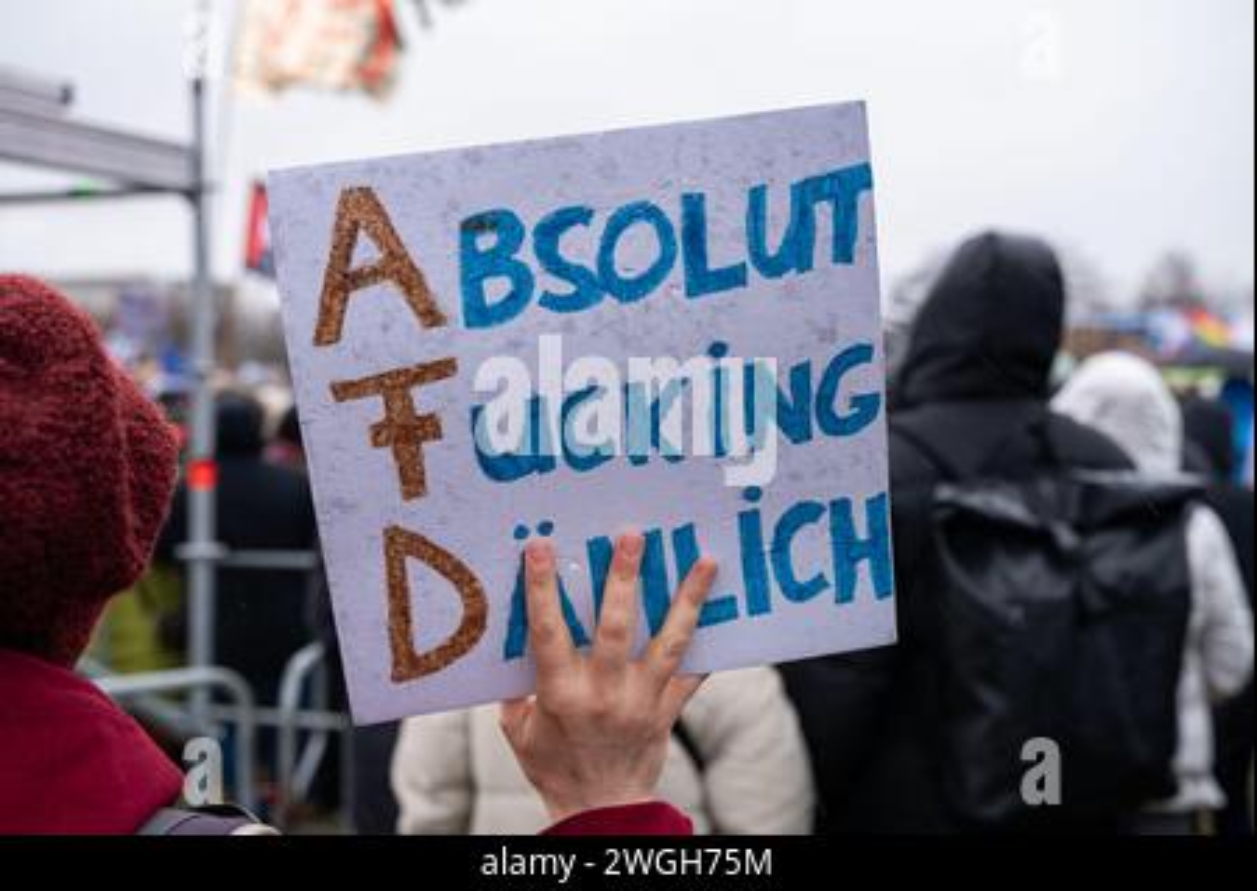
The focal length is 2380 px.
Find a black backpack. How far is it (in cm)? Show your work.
Position in the image: (1057, 638)
Endpoints: (1051, 417), (1057, 825)
Apparent size = sqrt((1057 - 1051)**2 + (825 - 417)**2) = 408 px
Physical size ~ 52.7 cm
Distance from the camera = focal length * physical size / apparent size = 2380 * 52.7 / 408 = 307.4 cm
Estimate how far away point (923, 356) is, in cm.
331.4
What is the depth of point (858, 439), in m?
2.270
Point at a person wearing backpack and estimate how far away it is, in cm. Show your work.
Position in the image: (979, 439)
Endpoints: (850, 830), (1023, 238)
Apparent size = sqrt((1023 - 850)**2 + (830 - 238)**2) = 617 px
Physical size ~ 82.5 cm
Distance from the camera = focal length * physical size / apparent size = 2380 * 82.5 / 617 = 318.2 cm
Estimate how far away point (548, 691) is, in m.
2.102
